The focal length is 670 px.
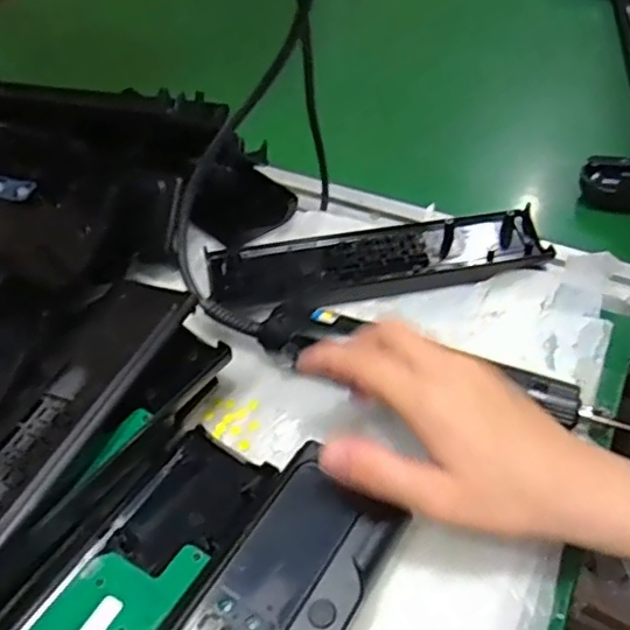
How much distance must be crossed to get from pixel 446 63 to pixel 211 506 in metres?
0.745

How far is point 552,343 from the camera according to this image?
425 mm

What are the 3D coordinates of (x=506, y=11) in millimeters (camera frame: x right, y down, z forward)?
(258, -411, 857)

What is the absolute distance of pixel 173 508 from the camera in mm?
385

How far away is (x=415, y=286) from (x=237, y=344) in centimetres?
13.0

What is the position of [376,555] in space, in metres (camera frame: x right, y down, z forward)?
(0.031, 0.117, 0.327)

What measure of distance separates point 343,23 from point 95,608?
92.4 cm

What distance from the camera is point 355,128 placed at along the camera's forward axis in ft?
3.254

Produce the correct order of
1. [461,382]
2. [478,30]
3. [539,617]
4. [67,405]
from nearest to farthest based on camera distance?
[461,382] < [539,617] < [67,405] < [478,30]

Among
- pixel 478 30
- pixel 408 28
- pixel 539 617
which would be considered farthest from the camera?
pixel 408 28

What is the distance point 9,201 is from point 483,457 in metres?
0.349

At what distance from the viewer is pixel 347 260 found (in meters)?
0.490

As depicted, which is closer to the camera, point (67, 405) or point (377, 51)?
point (67, 405)

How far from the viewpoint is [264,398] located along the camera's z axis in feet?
1.391

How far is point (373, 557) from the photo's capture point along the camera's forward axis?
326mm

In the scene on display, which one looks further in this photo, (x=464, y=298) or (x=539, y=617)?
(x=464, y=298)

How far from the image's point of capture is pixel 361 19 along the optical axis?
3.368 feet

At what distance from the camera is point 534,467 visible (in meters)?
0.286

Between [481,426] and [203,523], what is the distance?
6.54 inches

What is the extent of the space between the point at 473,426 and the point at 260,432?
0.162 m

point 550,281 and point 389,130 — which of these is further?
point 389,130

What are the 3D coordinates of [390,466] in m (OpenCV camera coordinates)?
(0.034, 0.066, 0.294)

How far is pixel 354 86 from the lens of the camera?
0.985 metres
